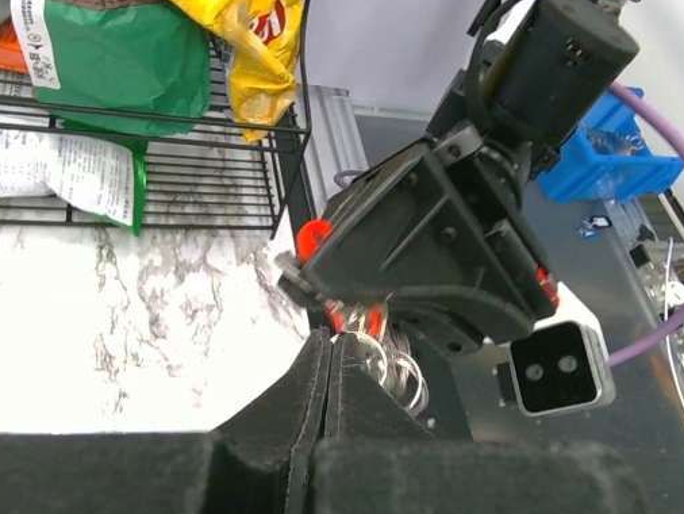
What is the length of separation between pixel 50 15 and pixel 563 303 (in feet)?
1.19

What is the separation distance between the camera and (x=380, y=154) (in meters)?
0.75

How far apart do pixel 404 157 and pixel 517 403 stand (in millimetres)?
146

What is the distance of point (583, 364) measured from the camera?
250mm

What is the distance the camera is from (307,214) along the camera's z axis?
657 millimetres

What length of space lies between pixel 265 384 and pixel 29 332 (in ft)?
0.72

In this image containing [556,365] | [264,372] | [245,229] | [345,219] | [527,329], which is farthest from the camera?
[245,229]

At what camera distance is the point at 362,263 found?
0.645 feet

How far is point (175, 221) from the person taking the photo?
0.59 metres

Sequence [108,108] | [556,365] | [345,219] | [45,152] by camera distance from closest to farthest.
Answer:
[345,219], [556,365], [108,108], [45,152]

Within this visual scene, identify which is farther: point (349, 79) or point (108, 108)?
point (349, 79)

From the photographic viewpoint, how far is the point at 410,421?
0.08 metres

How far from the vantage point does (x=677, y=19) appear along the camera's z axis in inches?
87.31

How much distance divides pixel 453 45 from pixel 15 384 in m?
0.65

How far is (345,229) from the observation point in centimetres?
19.4

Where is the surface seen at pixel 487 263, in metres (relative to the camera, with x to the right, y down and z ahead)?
(0.064, 0.003, 0.230)

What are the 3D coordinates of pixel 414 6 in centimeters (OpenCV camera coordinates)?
(9.1, -31.5, 67.2)

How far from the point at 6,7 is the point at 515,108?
41.0 cm

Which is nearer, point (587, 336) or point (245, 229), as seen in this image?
point (587, 336)

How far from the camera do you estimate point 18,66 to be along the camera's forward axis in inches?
17.57

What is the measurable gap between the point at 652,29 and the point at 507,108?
260.5cm

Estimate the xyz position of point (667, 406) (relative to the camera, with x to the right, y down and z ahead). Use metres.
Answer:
(0.438, 0.201, 0.687)

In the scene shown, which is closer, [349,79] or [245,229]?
[245,229]
